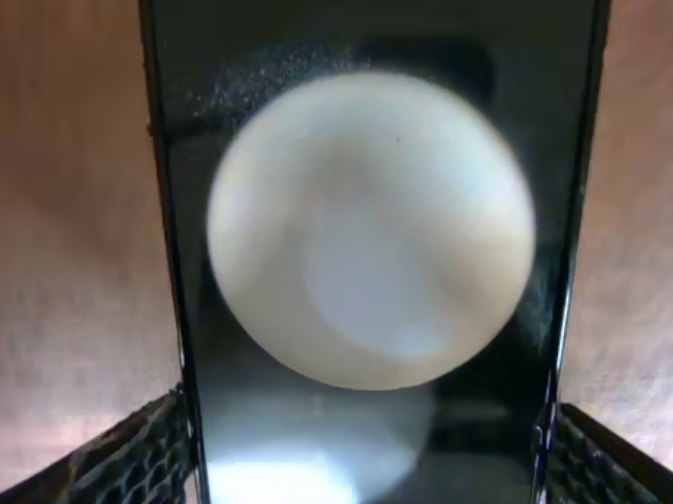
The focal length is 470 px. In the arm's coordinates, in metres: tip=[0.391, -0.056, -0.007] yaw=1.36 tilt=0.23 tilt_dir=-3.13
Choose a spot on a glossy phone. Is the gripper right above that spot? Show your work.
Glossy phone: at (375, 259)
Where the gripper would land: (372, 418)
Offset right in the image: about 0.001 m
Offset up in the image: about 0.034 m
Image right, in the arm's axes = (cos(yaw), sin(yaw)) = (cos(1.36), sin(1.36)) = (0.209, 0.978)
Image up, in the arm's axes = (-sin(yaw), cos(yaw)) = (-0.978, 0.209)
Move = offset right * image right + offset up * image up = 0.001 * (0.209, 0.978) + 0.034 * (-0.978, 0.209) = (-0.033, 0.008) m
New position = tip + move = (0.391, -0.056) + (-0.033, 0.008) = (0.358, -0.048) m
Distance to move = sqrt((-0.033)^2 + 0.008^2) = 0.034 m
Lined up (within 0.02 m)? 0.034 >= 0.02, so no
